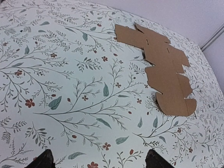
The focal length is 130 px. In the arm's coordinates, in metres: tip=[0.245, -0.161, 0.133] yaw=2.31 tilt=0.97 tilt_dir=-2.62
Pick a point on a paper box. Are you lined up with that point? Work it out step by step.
Paper box: pixel (166, 73)
Going straight down, the gripper lands at: (75, 156)
Gap right in the image ≈ 0.267 m
Gap up in the image ≈ 0.235 m
Image right, in the arm's axes = (cos(yaw), sin(yaw)) = (cos(2.31), sin(2.31)) = (-0.674, 0.739)
Image up, in the arm's axes = (-sin(yaw), cos(yaw)) = (-0.739, -0.674)
Move = gap right * image right + gap up * image up = 0.267 * (-0.674, 0.739) + 0.235 * (-0.739, -0.674) = (-0.354, 0.039) m
New position = tip + move = (0.245, -0.161) + (-0.354, 0.039) = (-0.109, -0.122) m
Distance to move = sqrt((-0.354)^2 + 0.039^2) = 0.356 m
Lined up (within 0.02 m)? 0.356 >= 0.02, so no
